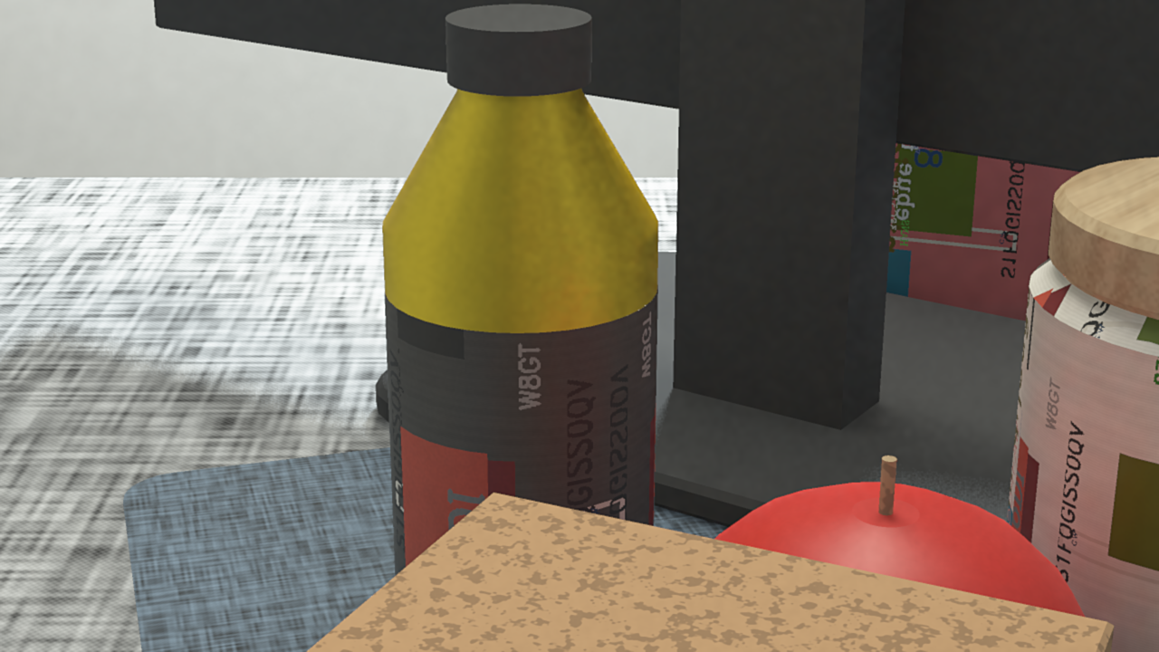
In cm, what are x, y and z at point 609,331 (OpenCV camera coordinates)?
(0.6, 0.1, 37.0)

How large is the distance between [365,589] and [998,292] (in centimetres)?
26.9

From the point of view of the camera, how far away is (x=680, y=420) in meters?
0.51

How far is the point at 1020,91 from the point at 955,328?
12.4 cm

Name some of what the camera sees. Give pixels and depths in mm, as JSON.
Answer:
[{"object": "bottle", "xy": [519, 291], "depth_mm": 360}]

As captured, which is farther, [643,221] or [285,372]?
[285,372]

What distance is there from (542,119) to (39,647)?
0.566ft

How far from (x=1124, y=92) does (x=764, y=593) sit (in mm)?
264

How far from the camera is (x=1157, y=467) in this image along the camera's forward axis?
33.4 centimetres

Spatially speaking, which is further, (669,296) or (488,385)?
(669,296)

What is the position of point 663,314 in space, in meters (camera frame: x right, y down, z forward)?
(0.028, -0.004, 0.593)

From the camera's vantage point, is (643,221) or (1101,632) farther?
(643,221)

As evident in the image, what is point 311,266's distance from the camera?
673 mm

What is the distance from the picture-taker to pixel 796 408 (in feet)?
1.68

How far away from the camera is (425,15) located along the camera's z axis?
0.58 meters

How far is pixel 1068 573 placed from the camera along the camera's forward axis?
13.98 inches

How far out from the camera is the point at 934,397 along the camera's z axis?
528 mm

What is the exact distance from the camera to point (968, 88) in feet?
1.58
